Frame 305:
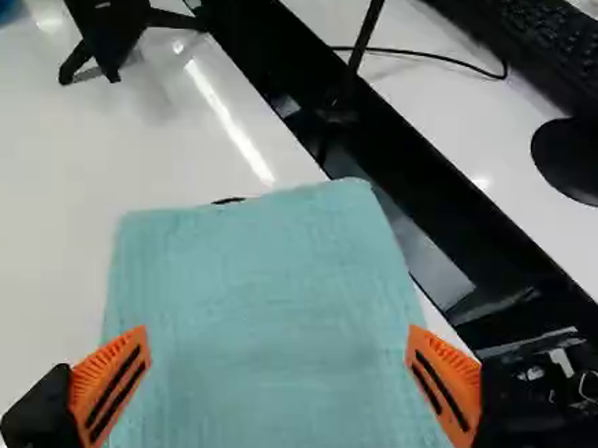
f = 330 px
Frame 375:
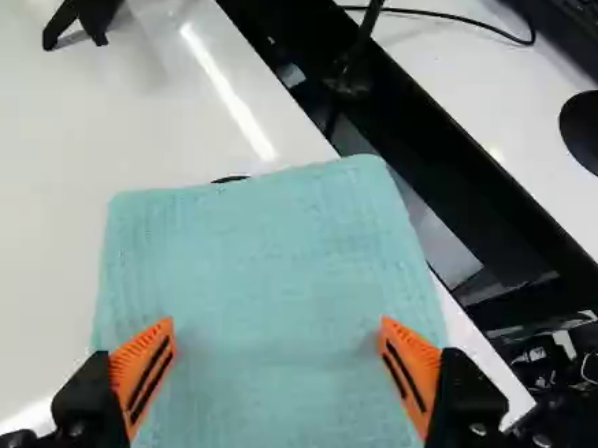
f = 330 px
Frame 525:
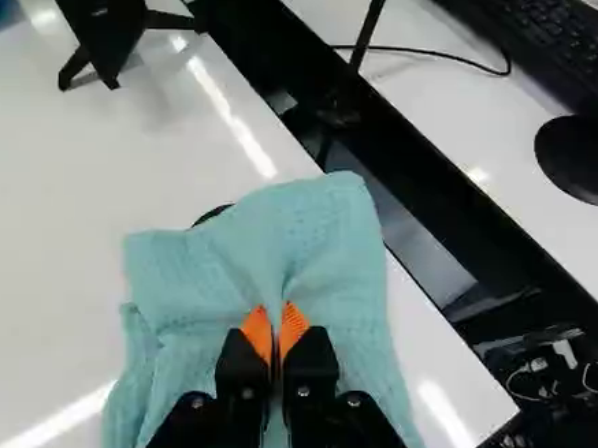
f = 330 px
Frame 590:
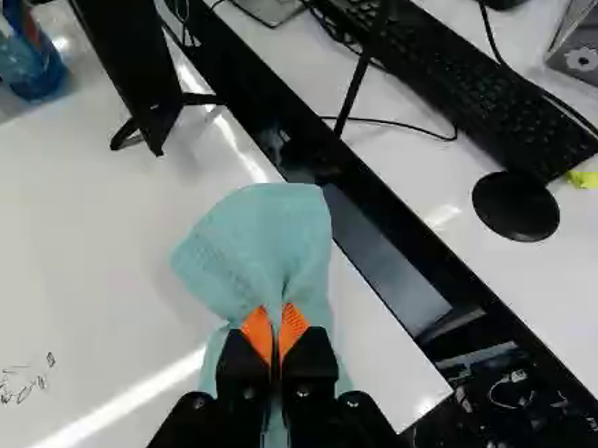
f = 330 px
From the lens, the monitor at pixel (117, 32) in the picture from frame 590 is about 25.4 cm away.
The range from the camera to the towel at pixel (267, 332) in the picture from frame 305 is 19.8 cm.
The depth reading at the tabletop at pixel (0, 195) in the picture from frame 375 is 22.5 cm.
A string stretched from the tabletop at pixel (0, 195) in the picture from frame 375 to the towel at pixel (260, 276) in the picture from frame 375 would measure 20.4 cm.
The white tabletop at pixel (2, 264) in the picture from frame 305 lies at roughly 22.2 cm from the camera.
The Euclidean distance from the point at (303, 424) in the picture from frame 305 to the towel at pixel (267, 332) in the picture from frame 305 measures 5.6 cm.
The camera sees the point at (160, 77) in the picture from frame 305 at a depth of 32.4 cm.
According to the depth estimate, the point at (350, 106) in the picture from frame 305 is 33.5 cm from the camera.
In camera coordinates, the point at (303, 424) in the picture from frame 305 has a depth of 17.7 cm.
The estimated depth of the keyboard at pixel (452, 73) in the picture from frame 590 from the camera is 44.4 cm.
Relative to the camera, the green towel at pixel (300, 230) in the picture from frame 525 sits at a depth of 22.0 cm.
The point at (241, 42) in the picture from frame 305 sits 36.9 cm from the camera.
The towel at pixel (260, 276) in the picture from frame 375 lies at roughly 19.6 cm from the camera.
